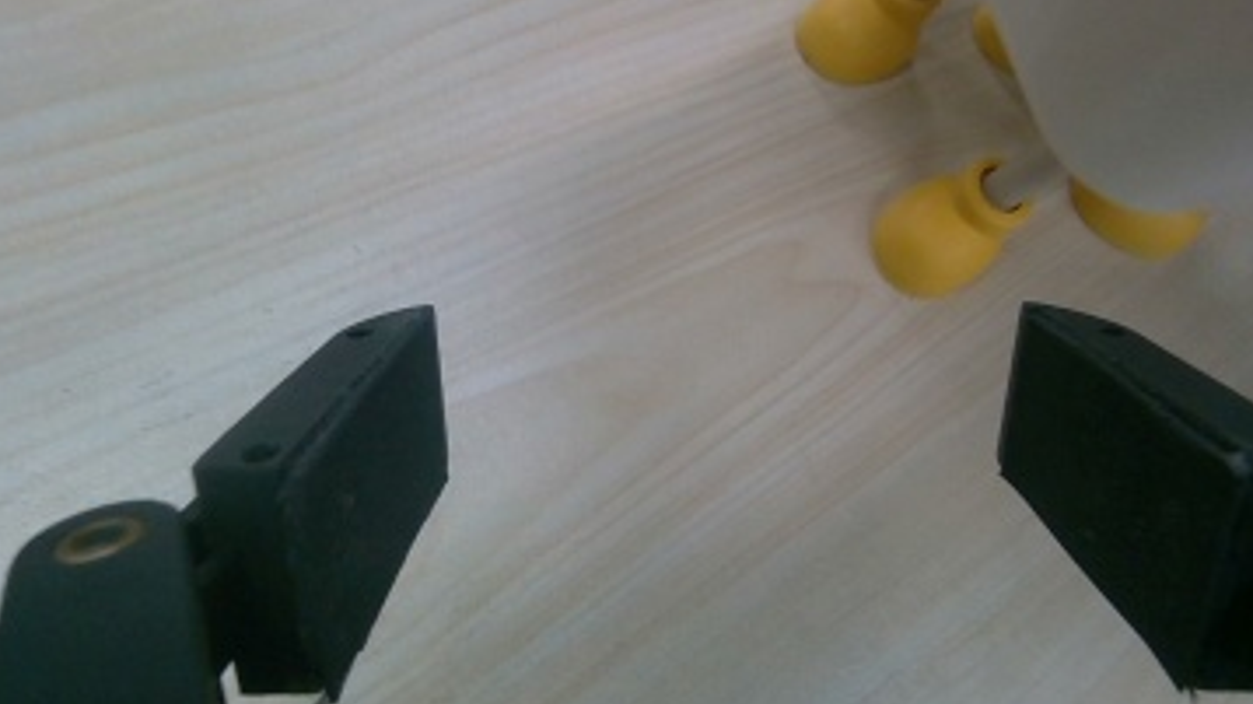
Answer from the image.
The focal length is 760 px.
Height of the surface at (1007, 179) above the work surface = 0.04 m
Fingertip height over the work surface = 0.09 m
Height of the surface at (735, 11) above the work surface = 0.00 m
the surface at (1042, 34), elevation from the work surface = 0.08 m
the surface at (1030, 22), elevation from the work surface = 0.08 m
